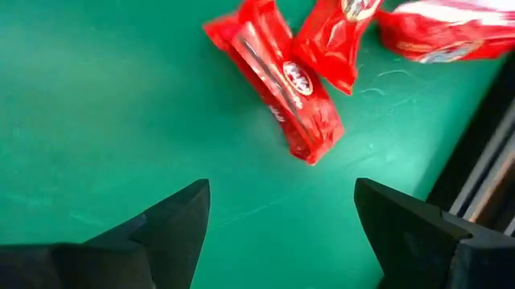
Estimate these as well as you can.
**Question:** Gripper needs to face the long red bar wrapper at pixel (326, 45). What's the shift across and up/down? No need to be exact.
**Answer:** 1 in to the right; 2 in up.

